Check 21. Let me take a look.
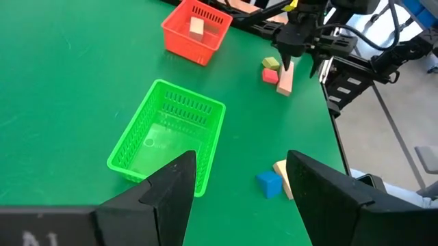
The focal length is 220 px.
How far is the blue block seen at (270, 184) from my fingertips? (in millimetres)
That's about 238 millimeters.
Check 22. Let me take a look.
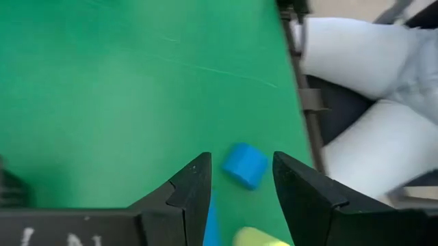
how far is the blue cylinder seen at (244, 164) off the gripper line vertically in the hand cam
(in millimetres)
Offset is 42 millimeters down.
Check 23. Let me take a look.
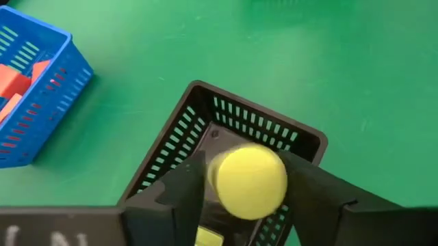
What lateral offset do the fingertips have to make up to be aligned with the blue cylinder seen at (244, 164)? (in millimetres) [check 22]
10 millimeters right.
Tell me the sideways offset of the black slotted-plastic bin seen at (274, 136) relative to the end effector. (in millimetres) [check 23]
About 33 millimeters right, I think.
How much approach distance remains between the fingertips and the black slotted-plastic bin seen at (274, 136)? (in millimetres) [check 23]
Approx. 71 millimeters.
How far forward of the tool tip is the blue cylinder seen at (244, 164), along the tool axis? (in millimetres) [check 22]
Around 72 millimeters forward.
